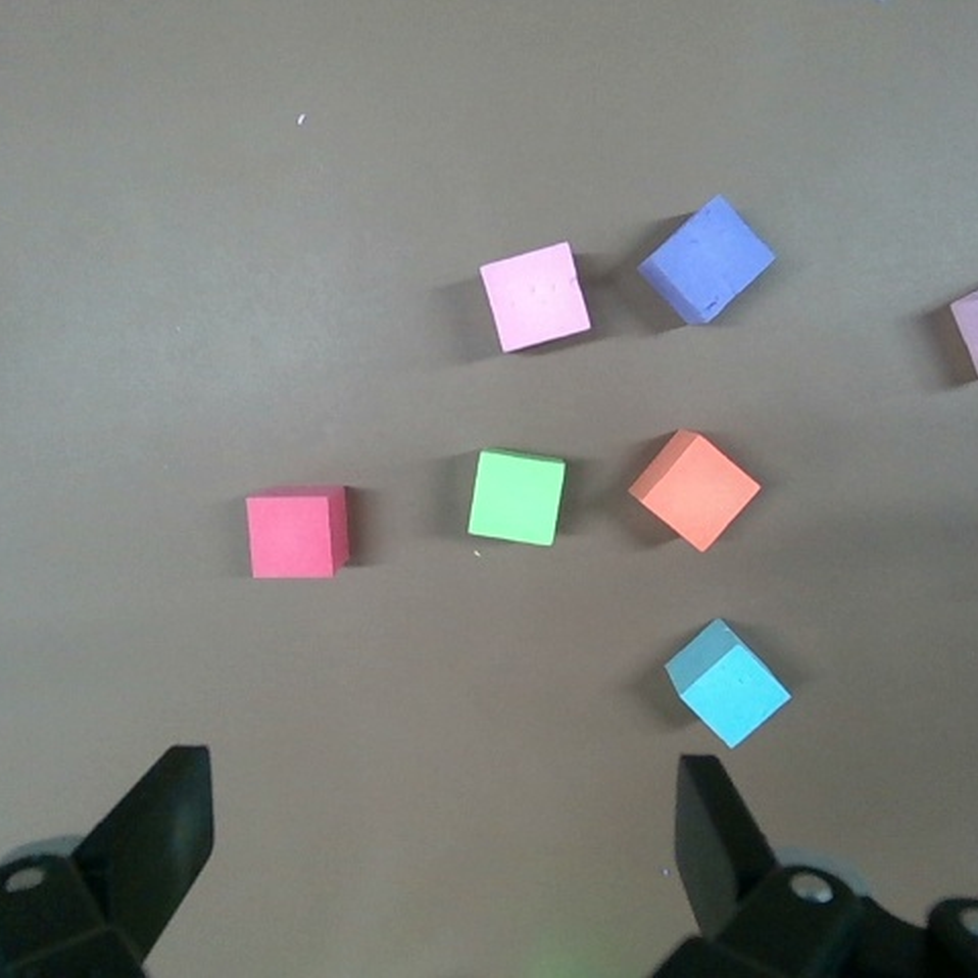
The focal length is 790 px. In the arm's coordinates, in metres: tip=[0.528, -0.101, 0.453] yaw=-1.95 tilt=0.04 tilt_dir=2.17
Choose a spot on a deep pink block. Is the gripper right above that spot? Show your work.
Deep pink block: pixel (297, 523)
Spot straight below the gripper: (496, 514)
Offset right in the picture ≈ -0.143 m
Offset up in the picture ≈ -0.004 m
Picture right, in the arm's axes = (cos(yaw), sin(yaw)) = (cos(-1.95), sin(-1.95)) = (-0.370, -0.929)
Picture up, in the arm's axes = (-sin(yaw), cos(yaw)) = (0.929, -0.370)
Move = offset right * picture right + offset up * picture up = -0.143 * (-0.370, -0.929) + (-0.004) * (0.929, -0.370) = (0.049, 0.134) m
New position = tip + move = (0.528, -0.101) + (0.049, 0.134) = (0.577, 0.033) m
Length of the move = sqrt(0.049^2 + 0.134^2) = 0.143 m
Lined up (within 0.02 m)? 0.143 >= 0.02, so no
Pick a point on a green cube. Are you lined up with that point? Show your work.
Green cube: pixel (519, 486)
Spot straight below the gripper: (496, 514)
Offset right in the picture ≈ 0.016 m
Offset up in the picture ≈ 0.019 m
Picture right, in the arm's axes = (cos(yaw), sin(yaw)) = (cos(-1.95), sin(-1.95)) = (-0.370, -0.929)
Picture up, in the arm's axes = (-sin(yaw), cos(yaw)) = (0.929, -0.370)
Move = offset right * picture right + offset up * picture up = 0.016 * (-0.370, -0.929) + 0.019 * (0.929, -0.370) = (0.012, -0.022) m
New position = tip + move = (0.528, -0.101) + (0.012, -0.022) = (0.540, -0.123) m
Length of the move = sqrt(0.012^2 + (-0.022)^2) = 0.025 m
Lined up (within 0.02 m)? 0.025 >= 0.02, so no
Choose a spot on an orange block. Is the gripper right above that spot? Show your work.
Orange block: pixel (697, 489)
Spot straight below the gripper: (496, 514)
Offset right in the picture ≈ 0.140 m
Offset up in the picture ≈ 0.015 m
Picture right, in the arm's axes = (cos(yaw), sin(yaw)) = (cos(-1.95), sin(-1.95)) = (-0.370, -0.929)
Picture up, in the arm's axes = (-sin(yaw), cos(yaw)) = (0.929, -0.370)
Move = offset right * picture right + offset up * picture up = 0.140 * (-0.370, -0.929) + 0.015 * (0.929, -0.370) = (-0.038, -0.136) m
New position = tip + move = (0.528, -0.101) + (-0.038, -0.136) = (0.490, -0.237) m
Length of the move = sqrt((-0.038)^2 + (-0.136)^2) = 0.141 m
Lined up (within 0.02 m)? 0.141 >= 0.02, so no
